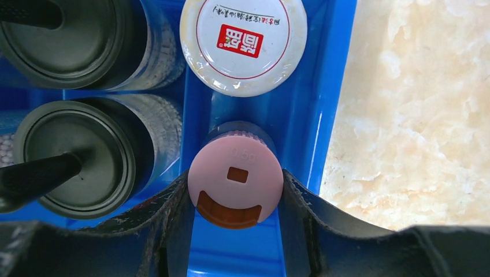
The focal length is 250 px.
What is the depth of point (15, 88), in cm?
21.3
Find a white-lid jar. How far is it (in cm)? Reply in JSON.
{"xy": [244, 36], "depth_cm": 11.8}
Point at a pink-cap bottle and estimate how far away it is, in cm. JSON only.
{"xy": [235, 180], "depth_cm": 11.8}
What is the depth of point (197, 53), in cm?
12.0
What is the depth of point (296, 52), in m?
0.12
